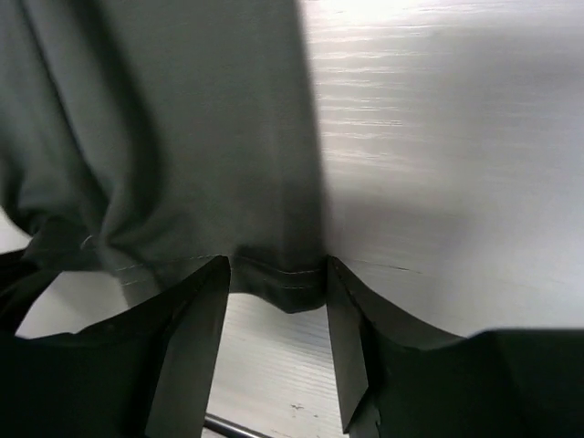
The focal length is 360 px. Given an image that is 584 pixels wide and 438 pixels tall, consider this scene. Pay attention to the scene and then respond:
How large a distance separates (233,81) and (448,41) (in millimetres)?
68

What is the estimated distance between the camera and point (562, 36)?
88 millimetres

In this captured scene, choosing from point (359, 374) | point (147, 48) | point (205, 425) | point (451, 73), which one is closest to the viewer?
point (359, 374)

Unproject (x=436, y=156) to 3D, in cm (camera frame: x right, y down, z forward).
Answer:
(4.6, -2.2, 11.3)

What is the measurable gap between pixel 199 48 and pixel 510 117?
10.1cm

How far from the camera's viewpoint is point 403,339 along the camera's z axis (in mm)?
67

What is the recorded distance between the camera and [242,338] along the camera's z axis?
19.4cm

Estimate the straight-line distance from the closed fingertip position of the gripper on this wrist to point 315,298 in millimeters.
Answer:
24

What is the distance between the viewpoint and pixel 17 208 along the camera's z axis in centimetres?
19.0

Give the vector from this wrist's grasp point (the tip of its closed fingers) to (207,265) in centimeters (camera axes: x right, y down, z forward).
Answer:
(-2.4, -0.2, -2.0)

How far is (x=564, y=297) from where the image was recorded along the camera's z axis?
0.119 meters

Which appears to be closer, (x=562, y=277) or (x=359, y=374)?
(x=359, y=374)

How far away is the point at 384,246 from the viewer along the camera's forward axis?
0.135 metres

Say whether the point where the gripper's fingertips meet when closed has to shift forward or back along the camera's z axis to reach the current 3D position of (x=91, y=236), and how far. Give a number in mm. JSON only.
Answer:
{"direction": "forward", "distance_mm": 29}

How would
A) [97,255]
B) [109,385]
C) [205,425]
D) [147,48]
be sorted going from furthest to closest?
[205,425] > [97,255] > [147,48] > [109,385]

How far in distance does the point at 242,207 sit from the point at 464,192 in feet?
0.271

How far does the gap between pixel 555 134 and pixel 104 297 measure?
0.789ft

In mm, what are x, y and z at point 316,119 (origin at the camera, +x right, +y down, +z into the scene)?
(8, -35, 120)

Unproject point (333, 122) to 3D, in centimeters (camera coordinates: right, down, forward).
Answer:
(1.4, -3.4, 12.0)

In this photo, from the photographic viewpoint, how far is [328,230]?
140mm

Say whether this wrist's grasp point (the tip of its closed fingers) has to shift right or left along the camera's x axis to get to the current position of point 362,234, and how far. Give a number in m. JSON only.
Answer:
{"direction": "right", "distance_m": 0.033}

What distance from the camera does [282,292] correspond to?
15.7 centimetres

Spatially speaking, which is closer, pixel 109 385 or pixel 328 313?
pixel 109 385

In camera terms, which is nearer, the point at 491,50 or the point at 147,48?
the point at 491,50

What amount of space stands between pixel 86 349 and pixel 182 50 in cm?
11.0

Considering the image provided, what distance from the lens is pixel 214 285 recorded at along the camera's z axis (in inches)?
4.70

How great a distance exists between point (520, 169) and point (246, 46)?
9.3 centimetres
